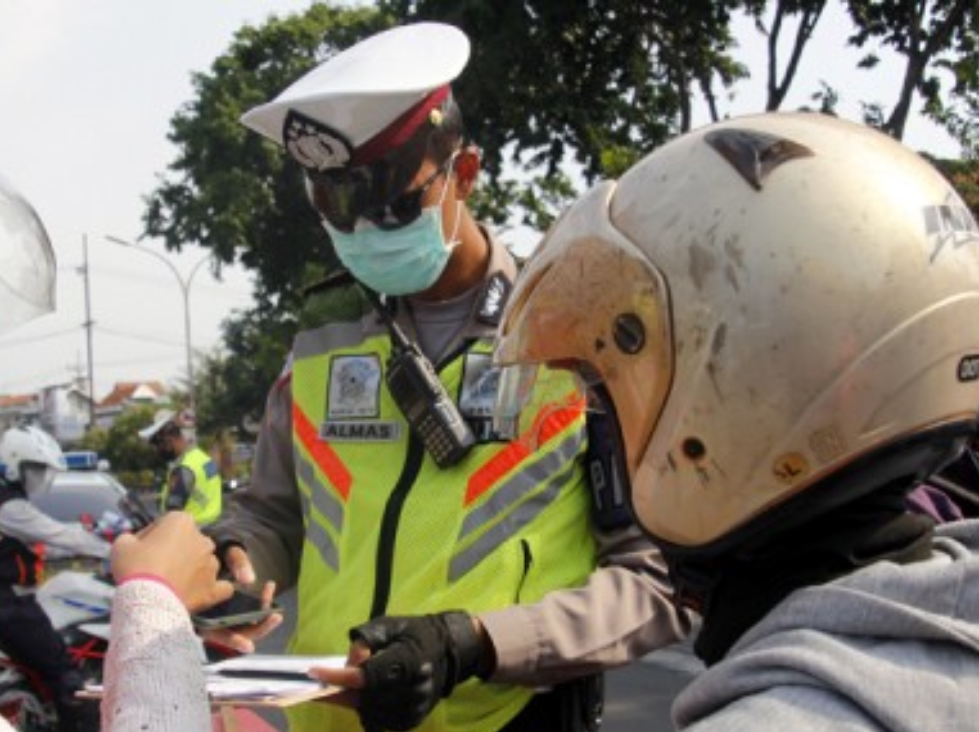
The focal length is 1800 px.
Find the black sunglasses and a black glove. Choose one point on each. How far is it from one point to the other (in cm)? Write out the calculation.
Black sunglasses: pixel (366, 199), depth ≈ 205.4 cm
Black glove: pixel (414, 666), depth ≈ 178.4 cm
Offset across the image ≈ 50.8 cm
Depth offset = 205.4 - 178.4 = 27.0 cm
Total distance = √(offset across the image² + depth offset²) = √(50.8² + 27.0²) = 57.5 cm
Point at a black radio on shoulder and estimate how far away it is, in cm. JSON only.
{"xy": [427, 401], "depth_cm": 199.2}
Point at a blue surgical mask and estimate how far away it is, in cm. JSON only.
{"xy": [396, 252], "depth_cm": 206.8}
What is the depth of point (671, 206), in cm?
139.6
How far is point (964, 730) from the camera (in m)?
1.270
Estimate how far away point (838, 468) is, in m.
1.367
